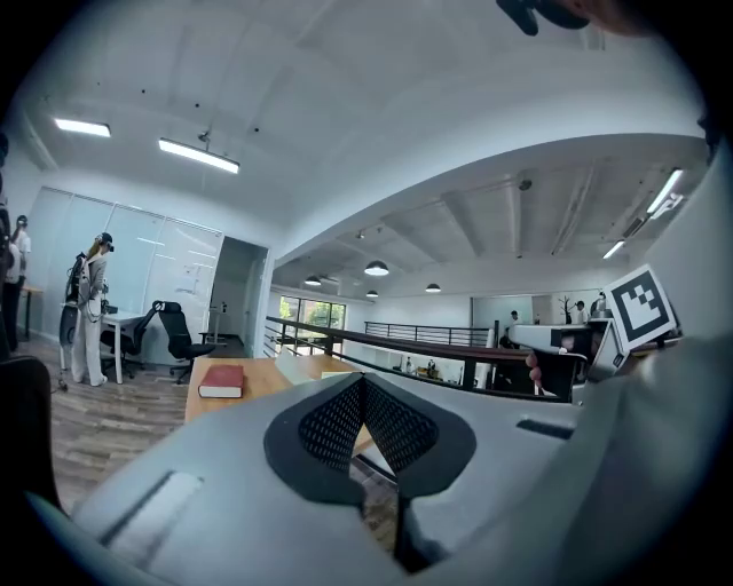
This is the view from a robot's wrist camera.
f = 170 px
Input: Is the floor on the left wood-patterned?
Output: Yes, it is.
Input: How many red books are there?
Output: One red book.
Input: Measure how far the point at <253, 319> and the red book seen at <222, 382> are from each other.
Output: 2.97 m
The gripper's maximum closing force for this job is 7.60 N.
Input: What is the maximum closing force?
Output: The maximum closing force is 7.60 N.
Input: Which object, the red book seen at <222, 382> or the point at <274, 242>, has more distance to the camera?
Output: the point at <274, 242>
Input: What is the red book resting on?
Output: The red book is on a wooden table.
